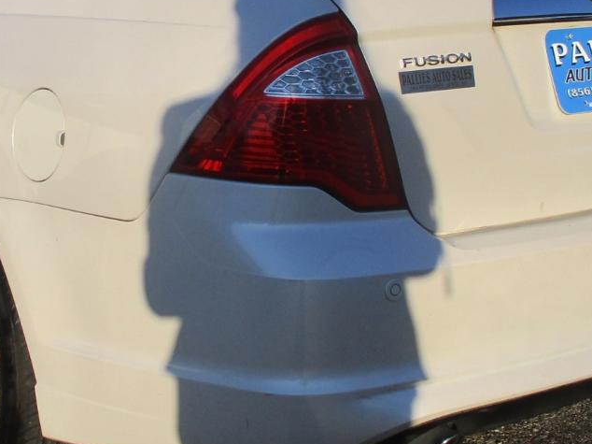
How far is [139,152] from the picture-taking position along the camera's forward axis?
2.23 meters

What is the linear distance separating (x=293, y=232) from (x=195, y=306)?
0.25 m

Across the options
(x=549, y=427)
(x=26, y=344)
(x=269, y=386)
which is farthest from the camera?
(x=549, y=427)

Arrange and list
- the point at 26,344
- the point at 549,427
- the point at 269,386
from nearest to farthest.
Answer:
the point at 269,386 → the point at 26,344 → the point at 549,427

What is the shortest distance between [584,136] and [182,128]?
0.88 metres

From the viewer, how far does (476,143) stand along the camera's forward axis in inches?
90.5

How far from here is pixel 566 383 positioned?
2381mm

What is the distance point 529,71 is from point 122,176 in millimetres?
864

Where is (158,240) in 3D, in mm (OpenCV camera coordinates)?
(-266, 36, 2215)

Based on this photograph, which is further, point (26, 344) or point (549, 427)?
point (549, 427)

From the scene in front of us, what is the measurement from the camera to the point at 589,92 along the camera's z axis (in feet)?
8.18

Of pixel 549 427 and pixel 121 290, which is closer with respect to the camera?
pixel 121 290

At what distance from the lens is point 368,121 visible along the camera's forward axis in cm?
216

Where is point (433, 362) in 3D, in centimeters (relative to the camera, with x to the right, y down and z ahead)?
(26, 26, 223)

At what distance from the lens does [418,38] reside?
2245mm

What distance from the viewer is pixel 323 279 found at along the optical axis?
2095mm

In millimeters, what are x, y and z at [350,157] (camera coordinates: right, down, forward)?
(101, -120, 2151)

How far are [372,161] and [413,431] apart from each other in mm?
512

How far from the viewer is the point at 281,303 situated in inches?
82.4

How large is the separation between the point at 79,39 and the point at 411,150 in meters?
0.78

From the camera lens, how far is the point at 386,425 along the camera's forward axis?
2170 millimetres

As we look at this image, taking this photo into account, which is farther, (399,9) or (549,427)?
(549,427)

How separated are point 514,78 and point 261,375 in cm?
80
